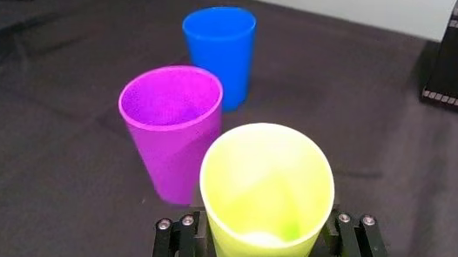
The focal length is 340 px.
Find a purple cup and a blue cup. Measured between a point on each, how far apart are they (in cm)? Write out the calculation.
Purple cup: pixel (171, 106), depth ≈ 25.0 cm
Blue cup: pixel (229, 57), depth ≈ 28.6 cm
Gap across the image ≈ 5.7 cm
Depth gap = 28.6 - 25.0 = 3.6 cm
Distance = √(gap across the image² + depth gap²) = √(5.7² + 3.6²) = 6.7 cm
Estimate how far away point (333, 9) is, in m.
0.768
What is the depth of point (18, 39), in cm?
45.5
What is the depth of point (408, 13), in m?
0.680
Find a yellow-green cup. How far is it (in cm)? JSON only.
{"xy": [267, 183], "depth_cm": 17.9}
